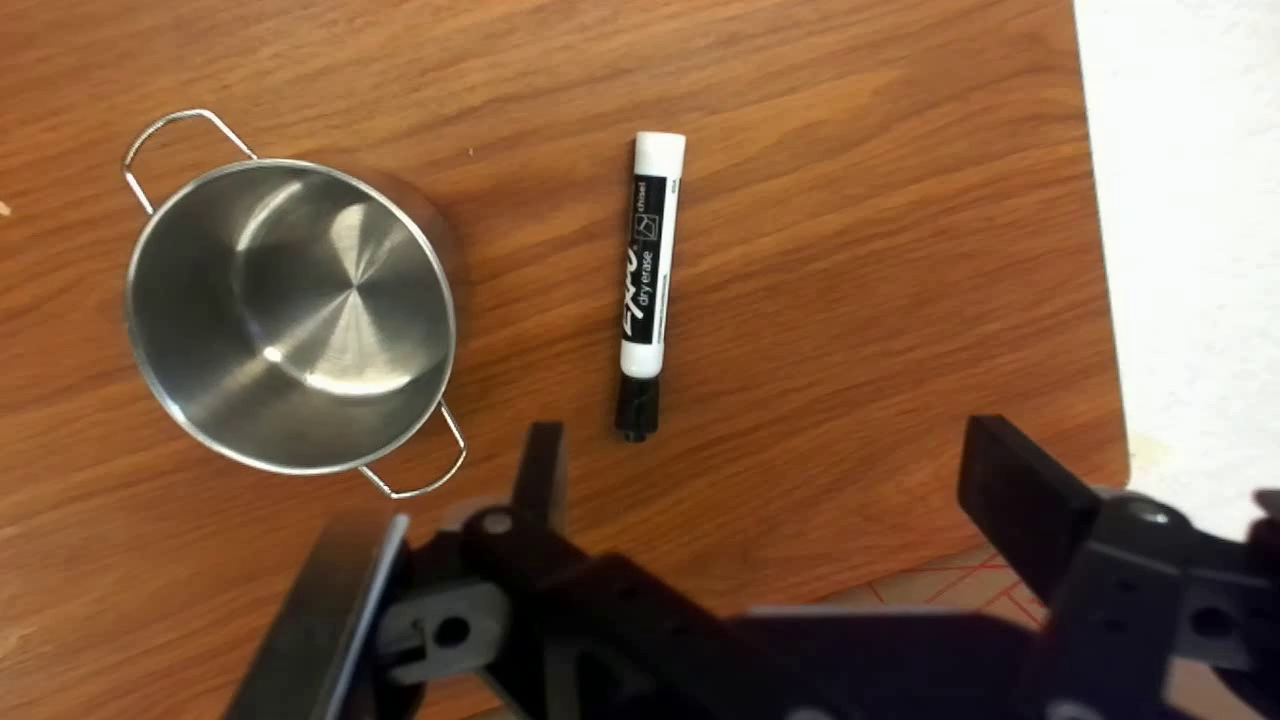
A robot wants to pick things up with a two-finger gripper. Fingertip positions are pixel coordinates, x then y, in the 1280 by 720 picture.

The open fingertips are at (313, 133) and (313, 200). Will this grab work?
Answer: Yes

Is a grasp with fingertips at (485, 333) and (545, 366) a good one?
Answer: No

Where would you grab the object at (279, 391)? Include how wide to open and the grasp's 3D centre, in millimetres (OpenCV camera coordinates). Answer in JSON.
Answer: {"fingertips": [[203, 150], [261, 228]], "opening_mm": 28, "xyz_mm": [-130, -55, 234]}

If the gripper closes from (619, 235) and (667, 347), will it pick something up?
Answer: No

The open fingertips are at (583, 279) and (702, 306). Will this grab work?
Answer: Yes

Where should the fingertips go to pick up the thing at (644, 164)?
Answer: [[597, 289], [693, 295]]

